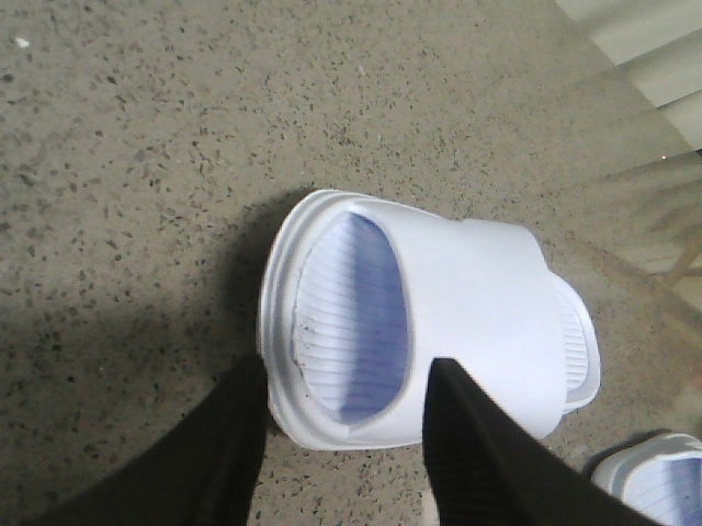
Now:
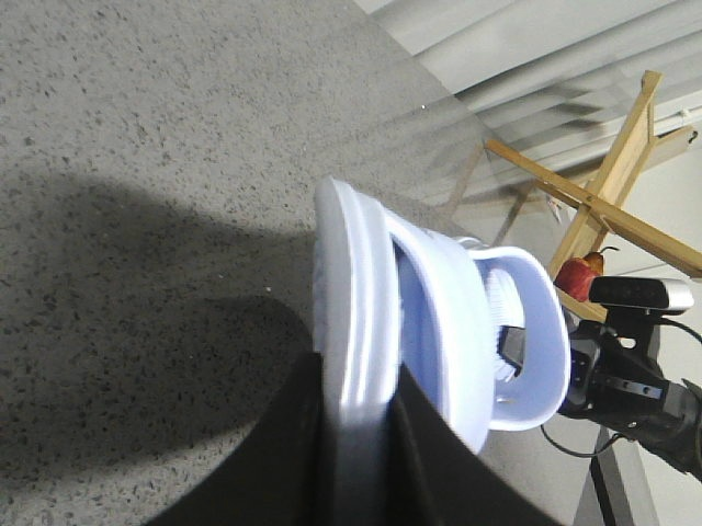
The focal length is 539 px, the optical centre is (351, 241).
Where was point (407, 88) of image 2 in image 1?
[649, 136]
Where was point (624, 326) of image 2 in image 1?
out of view
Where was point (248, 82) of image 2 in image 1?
[515, 114]
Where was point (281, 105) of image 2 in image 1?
[538, 136]
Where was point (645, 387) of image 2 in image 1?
out of view
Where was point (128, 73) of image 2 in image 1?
[437, 97]
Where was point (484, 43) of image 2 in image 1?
out of view
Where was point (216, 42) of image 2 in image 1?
[495, 78]
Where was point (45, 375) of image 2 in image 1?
hidden
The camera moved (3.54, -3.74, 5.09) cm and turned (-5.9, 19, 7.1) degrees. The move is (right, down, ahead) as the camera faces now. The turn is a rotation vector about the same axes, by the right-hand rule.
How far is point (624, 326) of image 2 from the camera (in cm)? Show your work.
In image 1: out of view, so can't triangulate
Depth by eye ≈ 42.6 cm
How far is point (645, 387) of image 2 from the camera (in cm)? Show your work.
In image 1: out of view, so can't triangulate
Depth by eye ≈ 37.9 cm
